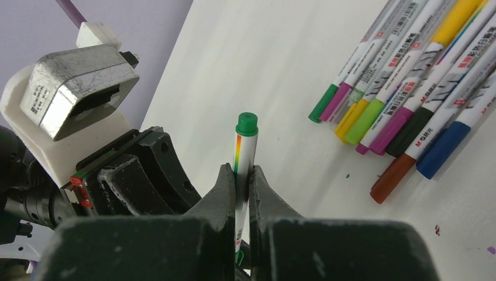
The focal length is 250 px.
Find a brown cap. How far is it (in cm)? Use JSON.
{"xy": [396, 171], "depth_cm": 18.8}
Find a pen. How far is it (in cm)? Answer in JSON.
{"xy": [319, 106], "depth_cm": 25.3}
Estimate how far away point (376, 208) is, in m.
0.201
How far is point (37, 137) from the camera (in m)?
0.125
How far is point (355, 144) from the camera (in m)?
0.227
